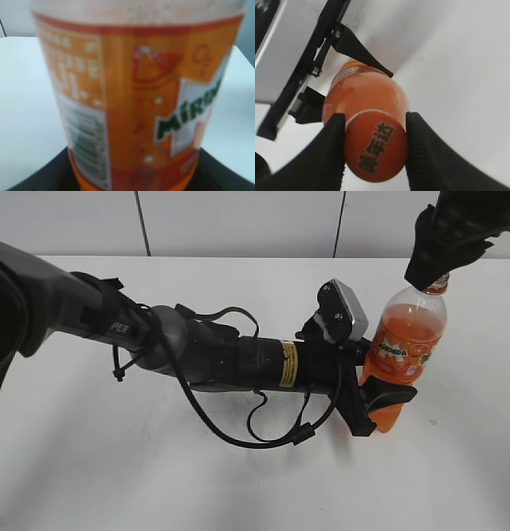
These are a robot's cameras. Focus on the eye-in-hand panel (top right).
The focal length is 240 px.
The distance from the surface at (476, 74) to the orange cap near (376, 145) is 294 millimeters.
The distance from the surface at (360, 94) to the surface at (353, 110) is 13 millimeters.
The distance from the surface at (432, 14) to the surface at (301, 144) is 260 millimeters.
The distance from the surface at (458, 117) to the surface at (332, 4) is 250 millimeters.
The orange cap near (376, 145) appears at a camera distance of 101 millimeters.
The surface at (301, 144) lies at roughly 352 millimeters from the camera.
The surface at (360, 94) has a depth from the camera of 131 millimeters.
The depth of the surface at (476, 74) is 355 millimeters.
